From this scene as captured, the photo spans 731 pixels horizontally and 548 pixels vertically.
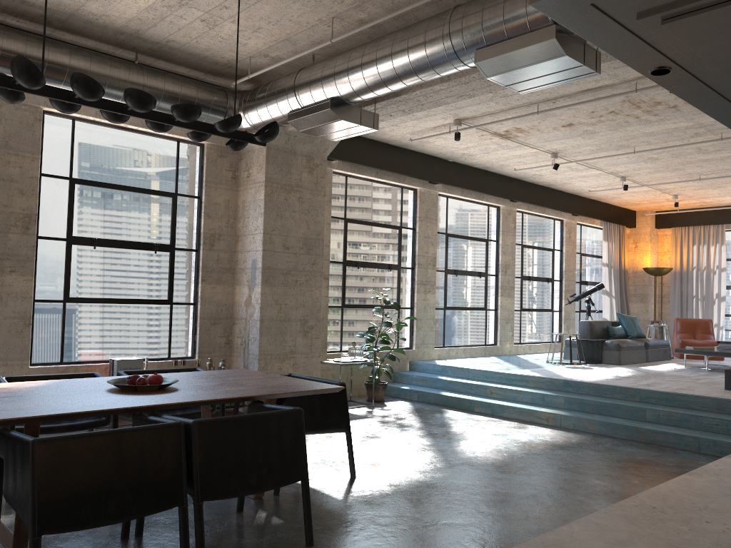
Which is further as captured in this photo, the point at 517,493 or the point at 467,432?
the point at 467,432

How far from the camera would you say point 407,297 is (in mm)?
9863

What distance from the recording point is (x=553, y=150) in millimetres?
9365

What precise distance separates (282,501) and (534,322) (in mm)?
8981

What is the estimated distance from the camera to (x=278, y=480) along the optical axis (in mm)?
3417

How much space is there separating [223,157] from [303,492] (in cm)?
502

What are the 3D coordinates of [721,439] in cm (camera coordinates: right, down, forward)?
(334, 156, 595)

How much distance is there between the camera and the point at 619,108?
7.26 m

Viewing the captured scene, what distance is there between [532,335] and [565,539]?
1155 centimetres

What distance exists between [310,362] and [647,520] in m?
6.65

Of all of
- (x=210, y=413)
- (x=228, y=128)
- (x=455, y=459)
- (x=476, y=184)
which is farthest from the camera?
(x=476, y=184)

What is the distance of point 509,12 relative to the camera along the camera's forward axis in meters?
4.33

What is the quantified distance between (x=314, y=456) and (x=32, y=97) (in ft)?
14.2

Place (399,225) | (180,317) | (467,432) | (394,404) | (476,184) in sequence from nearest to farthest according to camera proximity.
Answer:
(467,432)
(180,317)
(394,404)
(399,225)
(476,184)

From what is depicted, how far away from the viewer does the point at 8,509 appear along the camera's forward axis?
3920 millimetres

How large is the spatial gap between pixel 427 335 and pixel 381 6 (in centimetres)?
585

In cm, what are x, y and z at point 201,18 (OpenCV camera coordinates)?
(-144, -225, 557)

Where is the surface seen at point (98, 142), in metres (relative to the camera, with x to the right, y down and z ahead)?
(-2.81, -1.38, 6.65)

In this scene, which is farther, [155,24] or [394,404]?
[394,404]

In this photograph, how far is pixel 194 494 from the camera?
10.1 ft

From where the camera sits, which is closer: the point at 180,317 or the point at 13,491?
the point at 13,491

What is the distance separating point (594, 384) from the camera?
757cm

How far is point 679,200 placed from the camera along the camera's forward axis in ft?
43.7
